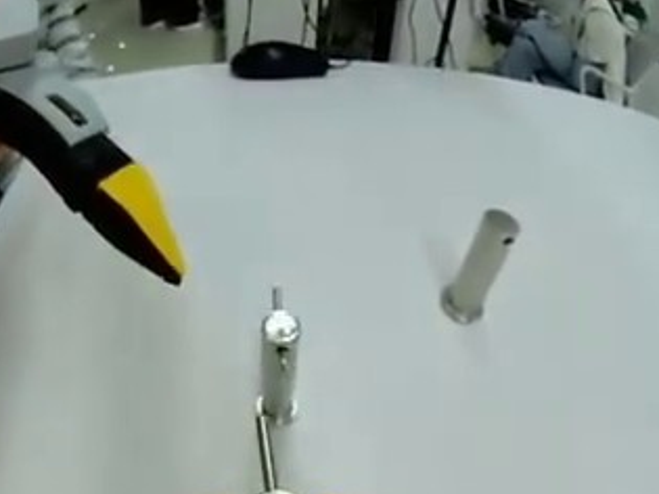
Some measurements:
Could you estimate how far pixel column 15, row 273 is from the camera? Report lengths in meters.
about 0.226 meters
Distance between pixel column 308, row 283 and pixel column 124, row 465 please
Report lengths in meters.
about 0.137 meters
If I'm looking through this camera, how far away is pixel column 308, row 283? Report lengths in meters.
about 0.247 meters
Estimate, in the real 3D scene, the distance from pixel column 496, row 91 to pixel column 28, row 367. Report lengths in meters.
about 0.588 meters
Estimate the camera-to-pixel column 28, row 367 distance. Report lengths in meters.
about 0.181 meters
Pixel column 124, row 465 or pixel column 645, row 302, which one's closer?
pixel column 124, row 465
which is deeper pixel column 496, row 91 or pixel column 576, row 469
pixel column 496, row 91
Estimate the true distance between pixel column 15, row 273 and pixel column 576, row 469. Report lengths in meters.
about 0.340 meters
